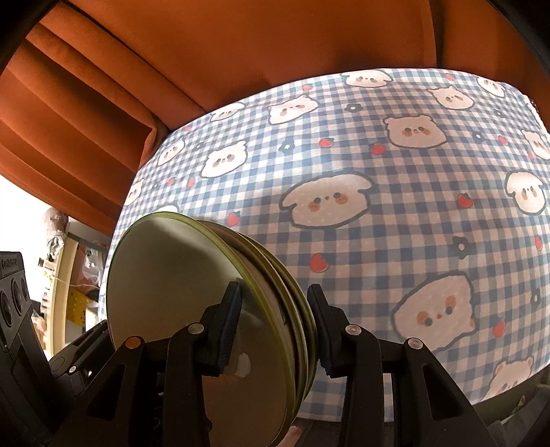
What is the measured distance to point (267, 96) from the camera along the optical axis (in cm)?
40.8

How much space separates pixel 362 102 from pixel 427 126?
0.123 m

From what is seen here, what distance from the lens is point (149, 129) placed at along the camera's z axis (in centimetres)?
55.8

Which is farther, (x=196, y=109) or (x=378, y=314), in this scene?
(x=196, y=109)

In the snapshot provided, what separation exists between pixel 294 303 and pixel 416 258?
0.175m

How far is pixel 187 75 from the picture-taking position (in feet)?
1.177

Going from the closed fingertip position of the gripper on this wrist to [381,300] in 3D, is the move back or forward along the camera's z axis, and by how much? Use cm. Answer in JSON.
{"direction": "forward", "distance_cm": 6.1}

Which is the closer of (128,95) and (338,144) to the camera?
(338,144)

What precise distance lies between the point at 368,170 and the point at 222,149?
277 mm

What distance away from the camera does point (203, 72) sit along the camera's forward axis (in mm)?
358

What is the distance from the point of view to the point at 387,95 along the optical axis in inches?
11.14

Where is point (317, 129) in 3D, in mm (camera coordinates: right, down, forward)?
(72, -175, 310)

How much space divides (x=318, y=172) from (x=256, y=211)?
0.332 ft

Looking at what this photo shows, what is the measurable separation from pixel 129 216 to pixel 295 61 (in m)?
0.544

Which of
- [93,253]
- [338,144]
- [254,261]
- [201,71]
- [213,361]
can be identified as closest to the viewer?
[213,361]

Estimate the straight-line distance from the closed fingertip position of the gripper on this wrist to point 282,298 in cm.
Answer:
4.7

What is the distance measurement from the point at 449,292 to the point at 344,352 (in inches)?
7.27

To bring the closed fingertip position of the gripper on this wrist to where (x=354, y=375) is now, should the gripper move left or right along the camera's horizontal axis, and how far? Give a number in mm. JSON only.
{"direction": "right", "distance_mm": 24}

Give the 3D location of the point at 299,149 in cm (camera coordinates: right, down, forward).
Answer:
(4.0, -13.4, 30.6)

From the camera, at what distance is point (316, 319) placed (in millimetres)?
86

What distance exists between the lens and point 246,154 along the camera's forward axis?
0.350m

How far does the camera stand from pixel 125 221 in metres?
0.459

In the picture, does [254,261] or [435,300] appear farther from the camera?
[435,300]

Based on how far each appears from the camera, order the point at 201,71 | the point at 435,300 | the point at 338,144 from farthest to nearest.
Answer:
the point at 201,71, the point at 338,144, the point at 435,300

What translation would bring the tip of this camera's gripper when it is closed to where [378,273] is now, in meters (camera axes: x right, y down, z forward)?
(0.110, 0.003, 0.072)

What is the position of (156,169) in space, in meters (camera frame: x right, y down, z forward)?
(-0.314, -0.178, 0.484)

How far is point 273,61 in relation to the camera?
33.9 cm
